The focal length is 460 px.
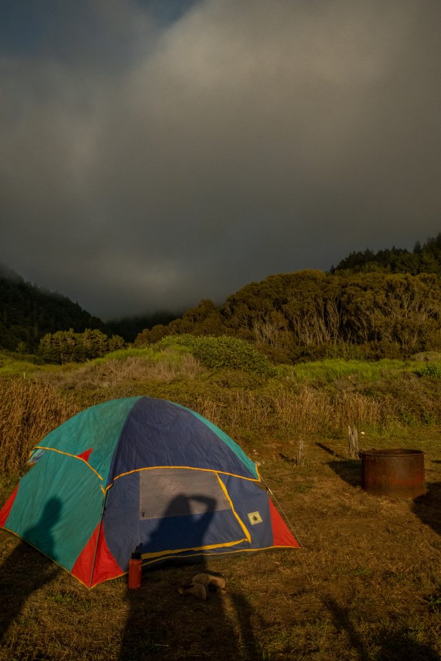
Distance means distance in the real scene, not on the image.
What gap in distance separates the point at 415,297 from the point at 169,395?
24680 millimetres

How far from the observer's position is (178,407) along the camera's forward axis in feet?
19.8

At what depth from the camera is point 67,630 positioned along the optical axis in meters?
3.67

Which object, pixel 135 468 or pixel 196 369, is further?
pixel 196 369

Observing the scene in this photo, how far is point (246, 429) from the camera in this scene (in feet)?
43.0

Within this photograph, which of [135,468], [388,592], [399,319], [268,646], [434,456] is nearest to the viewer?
[268,646]

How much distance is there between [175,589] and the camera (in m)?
4.41

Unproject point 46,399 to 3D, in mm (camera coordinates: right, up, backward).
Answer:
(-3910, -1557, -10242)

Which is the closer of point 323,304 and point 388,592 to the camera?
point 388,592

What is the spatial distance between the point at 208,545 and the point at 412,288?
31950mm

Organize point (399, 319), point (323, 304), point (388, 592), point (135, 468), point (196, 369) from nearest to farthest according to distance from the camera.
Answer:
point (388, 592) < point (135, 468) < point (196, 369) < point (399, 319) < point (323, 304)

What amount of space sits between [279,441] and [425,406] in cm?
568

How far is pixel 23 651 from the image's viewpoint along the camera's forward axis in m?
3.36

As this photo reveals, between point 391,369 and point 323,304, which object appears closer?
point 391,369

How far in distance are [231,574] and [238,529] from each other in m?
0.65

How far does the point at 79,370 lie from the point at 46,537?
17664mm

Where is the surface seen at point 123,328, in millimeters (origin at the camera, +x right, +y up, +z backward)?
(-16369, 382, -77188)

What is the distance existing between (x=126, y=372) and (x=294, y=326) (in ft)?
71.2

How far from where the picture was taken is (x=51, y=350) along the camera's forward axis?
46.7 meters

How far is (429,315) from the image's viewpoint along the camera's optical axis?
3362 centimetres

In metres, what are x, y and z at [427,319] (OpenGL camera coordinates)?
(14.64, 0.75, -32.25)

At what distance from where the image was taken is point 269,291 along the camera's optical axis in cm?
4125

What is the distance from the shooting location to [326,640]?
11.5 feet
